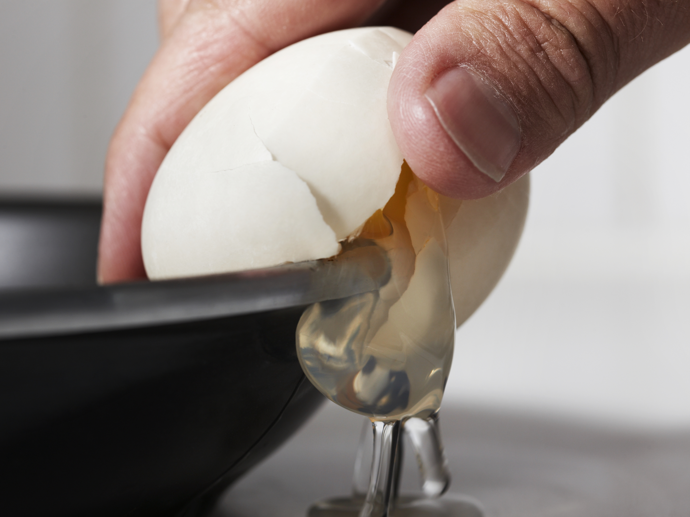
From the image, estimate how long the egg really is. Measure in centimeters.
5.4 centimeters.

